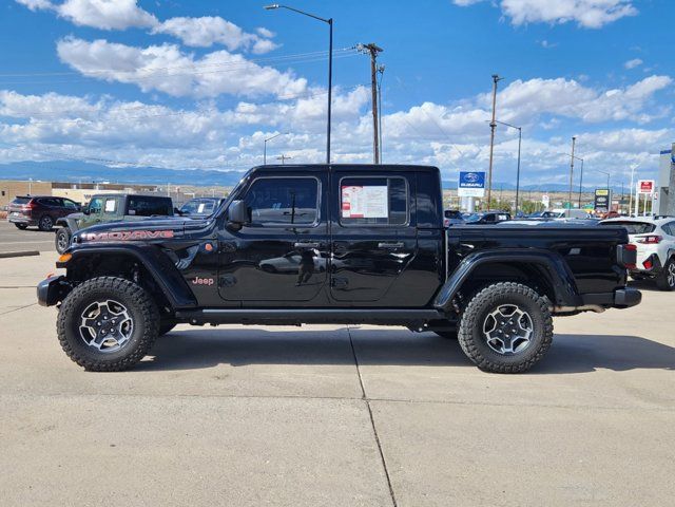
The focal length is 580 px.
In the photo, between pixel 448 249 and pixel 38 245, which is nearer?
pixel 448 249

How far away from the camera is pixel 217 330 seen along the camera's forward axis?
753 cm

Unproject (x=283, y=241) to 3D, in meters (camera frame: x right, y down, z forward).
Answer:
(-0.51, -0.11, 5.44)

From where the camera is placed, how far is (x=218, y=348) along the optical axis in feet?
21.4

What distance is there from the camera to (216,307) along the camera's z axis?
18.2 ft

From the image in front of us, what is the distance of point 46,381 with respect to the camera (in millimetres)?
5121

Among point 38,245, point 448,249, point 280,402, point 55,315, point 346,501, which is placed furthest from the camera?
point 38,245

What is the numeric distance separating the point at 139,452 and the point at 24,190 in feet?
261

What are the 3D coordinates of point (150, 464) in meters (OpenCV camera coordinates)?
(-1.14, 1.29, 3.56)

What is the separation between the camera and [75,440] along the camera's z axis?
3.88 m

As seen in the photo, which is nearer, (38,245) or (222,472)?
(222,472)

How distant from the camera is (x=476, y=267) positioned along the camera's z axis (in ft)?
17.6

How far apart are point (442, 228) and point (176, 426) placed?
2930mm

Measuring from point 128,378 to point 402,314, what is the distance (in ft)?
8.47

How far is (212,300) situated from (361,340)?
214 cm

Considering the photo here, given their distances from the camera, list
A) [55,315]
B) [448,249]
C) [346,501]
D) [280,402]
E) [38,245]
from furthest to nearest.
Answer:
1. [38,245]
2. [55,315]
3. [448,249]
4. [280,402]
5. [346,501]

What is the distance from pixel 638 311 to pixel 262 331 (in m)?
6.16

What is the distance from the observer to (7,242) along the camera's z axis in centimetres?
2112

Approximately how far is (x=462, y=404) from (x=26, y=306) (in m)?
6.89

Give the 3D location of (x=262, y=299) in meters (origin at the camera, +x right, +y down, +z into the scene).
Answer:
(-0.71, 0.43, 5.52)

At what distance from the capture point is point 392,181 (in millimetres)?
5602

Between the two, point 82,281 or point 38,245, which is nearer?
point 82,281

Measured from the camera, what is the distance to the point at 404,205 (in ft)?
18.3
